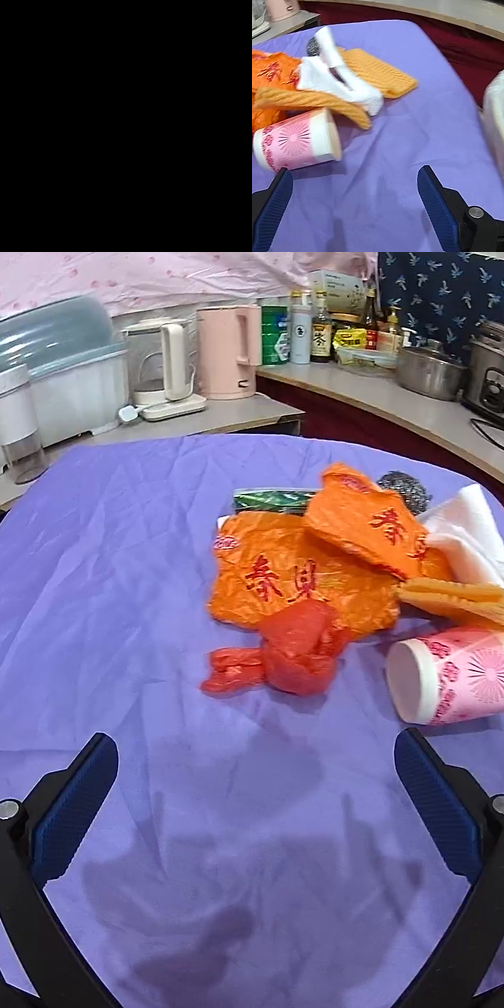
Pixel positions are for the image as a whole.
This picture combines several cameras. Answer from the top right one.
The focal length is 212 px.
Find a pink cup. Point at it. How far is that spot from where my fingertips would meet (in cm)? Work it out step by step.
Where the fingertips would meet: at (357, 175), depth ~ 12.9 cm
Pink cup: at (295, 142), depth ~ 19.3 cm
Ahead = object depth - fingertip depth = 19.3 - 12.9 = 6.4 cm
Right of the fingertips ~ -5.7 cm
Down from the fingertips ~ -1.3 cm
Distance = sqrt(ahead**2 + right**2 + down**2) = sqrt(6.4**2 + (-5.7)**2 + (-1.3)**2) = 8.7 cm
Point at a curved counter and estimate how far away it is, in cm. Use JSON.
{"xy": [473, 3], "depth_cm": 43.0}
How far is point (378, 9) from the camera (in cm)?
54.6
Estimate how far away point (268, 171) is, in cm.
23.1
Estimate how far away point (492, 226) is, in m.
0.060
